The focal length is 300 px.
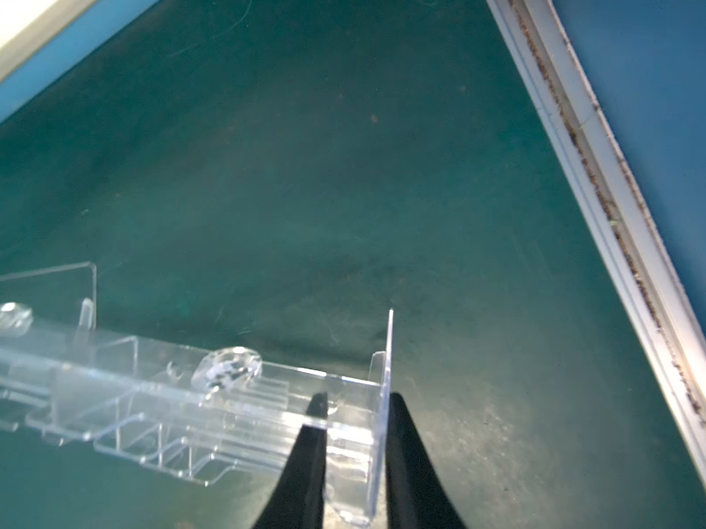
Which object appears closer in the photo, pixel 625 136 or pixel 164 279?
pixel 625 136

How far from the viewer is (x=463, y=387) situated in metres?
0.168

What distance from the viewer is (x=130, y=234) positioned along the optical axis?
18.7cm

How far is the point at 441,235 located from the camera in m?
0.161

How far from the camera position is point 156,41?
17.0 cm

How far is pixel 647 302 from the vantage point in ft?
0.493

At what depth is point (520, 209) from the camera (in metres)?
0.154

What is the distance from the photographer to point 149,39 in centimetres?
17.0

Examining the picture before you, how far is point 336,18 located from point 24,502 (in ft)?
1.285

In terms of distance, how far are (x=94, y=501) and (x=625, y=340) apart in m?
0.355

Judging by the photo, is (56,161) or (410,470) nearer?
(410,470)

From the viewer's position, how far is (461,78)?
0.150 m

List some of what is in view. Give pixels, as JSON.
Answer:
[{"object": "clear acrylic stand", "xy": [125, 375]}]

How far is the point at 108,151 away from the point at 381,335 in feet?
0.668

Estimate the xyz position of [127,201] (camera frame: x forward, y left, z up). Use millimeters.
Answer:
(185, 146, 38)

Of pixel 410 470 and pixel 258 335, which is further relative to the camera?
pixel 258 335

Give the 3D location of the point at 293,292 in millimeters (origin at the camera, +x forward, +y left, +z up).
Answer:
(176, 36, -15)
